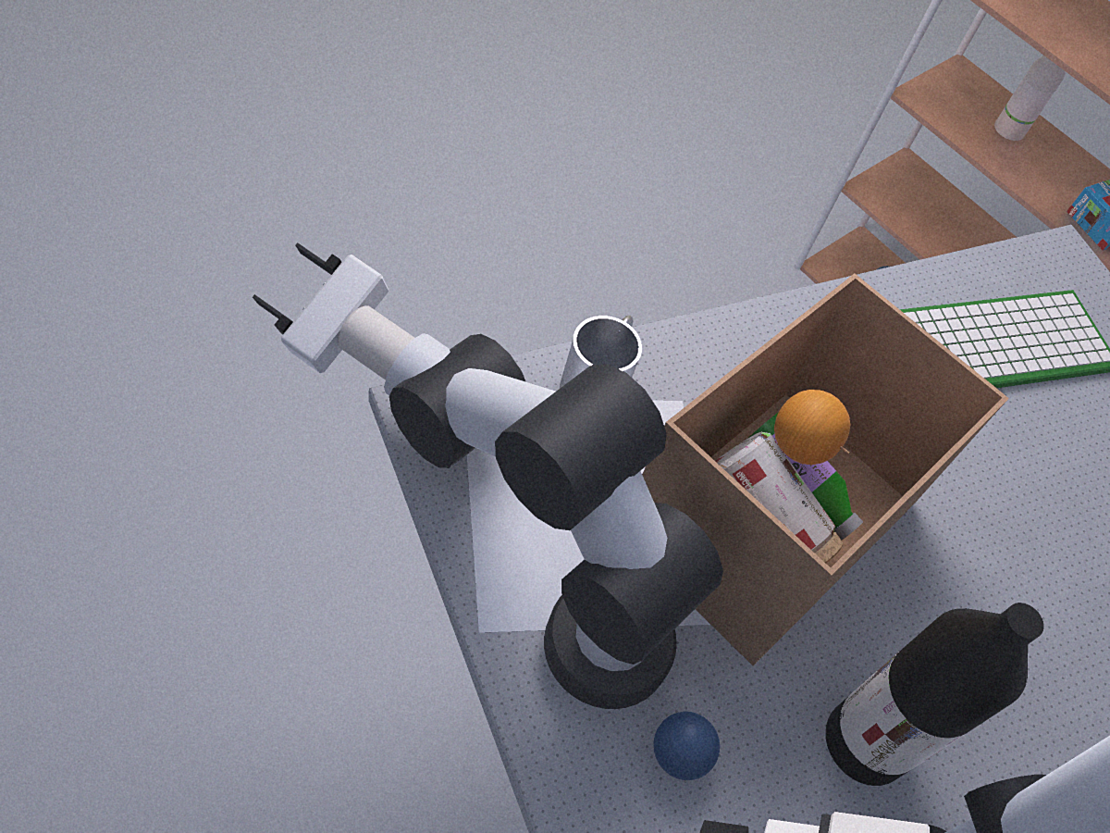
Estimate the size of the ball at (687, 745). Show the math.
Physical size ≈ 6.0 cm
Edges: (687, 712), (687, 779)
Size in the image = 779 − 712 = 67 px
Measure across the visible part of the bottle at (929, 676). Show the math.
Physical size ≈ 8.6 cm
Edges: (908, 644), (966, 732)
Size in the image = √((966 − 908)² + (732 − 644)²) = 105 px
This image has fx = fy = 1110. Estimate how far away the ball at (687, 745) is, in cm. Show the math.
Depth = focal length × physical size ÷ size in the image = 1110 × 6.0 ÷ 67 = 99.4 cm
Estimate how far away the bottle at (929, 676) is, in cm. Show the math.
Depth = focal length × physical size ÷ size in the image = 1110 × 8.6 ÷ 105 = 90.9 cm
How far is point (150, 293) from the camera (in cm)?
219.2
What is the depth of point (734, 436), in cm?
128.7
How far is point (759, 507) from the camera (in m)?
0.985
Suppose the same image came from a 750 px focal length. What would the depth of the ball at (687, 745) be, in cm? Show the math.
Depth = focal length × physical size ÷ size in the image = 750 × 6.0 ÷ 67 = 67.2 cm
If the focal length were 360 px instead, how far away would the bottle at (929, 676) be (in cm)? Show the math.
Depth = focal length × physical size ÷ size in the image = 360 × 8.6 ÷ 105 = 29.5 cm
